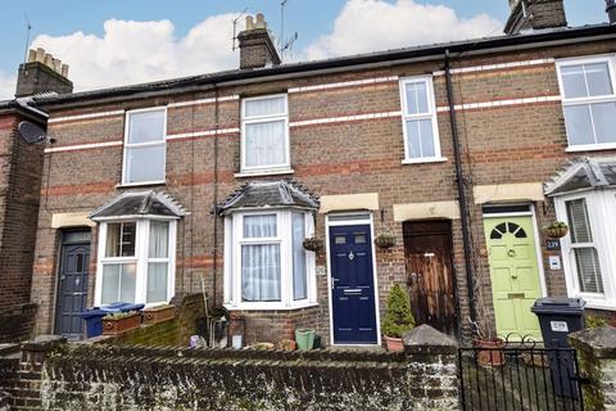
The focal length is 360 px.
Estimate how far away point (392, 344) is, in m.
6.283
